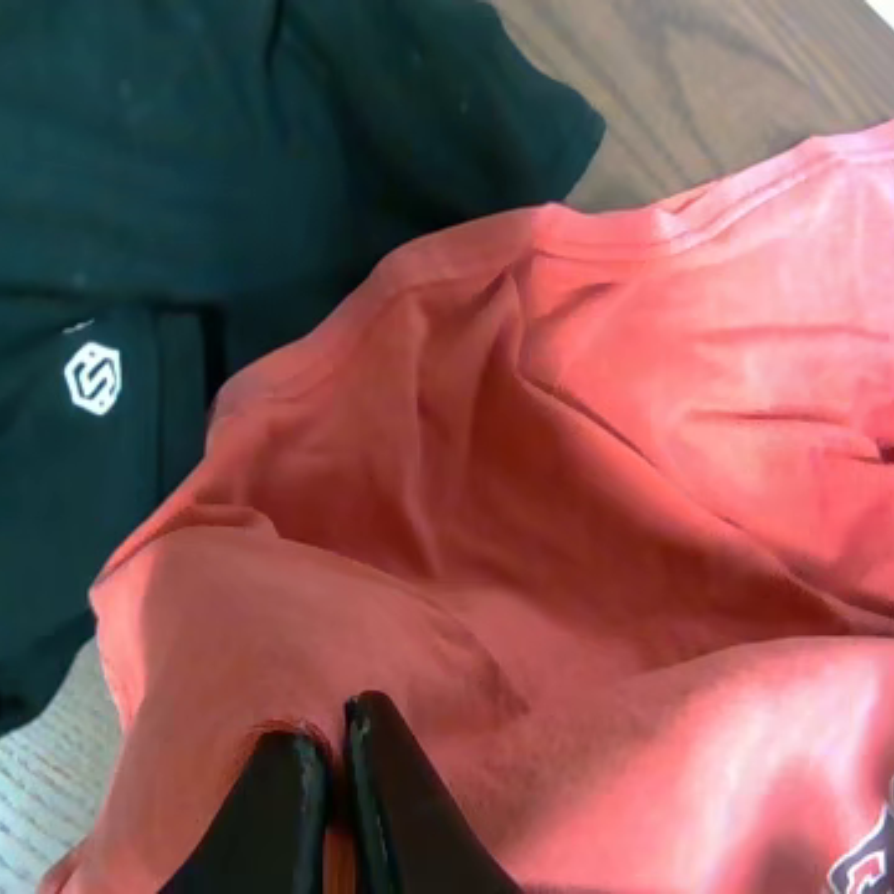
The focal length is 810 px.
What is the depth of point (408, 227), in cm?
28.5
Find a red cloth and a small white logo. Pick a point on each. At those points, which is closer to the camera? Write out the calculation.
Red cloth: pixel (577, 507), depth ≈ 29.0 cm
Small white logo: pixel (93, 373), depth ≈ 22.5 cm
Depths: 22.5 < 29.0
Answer: small white logo
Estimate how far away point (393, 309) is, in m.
0.274
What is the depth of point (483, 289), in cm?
28.7
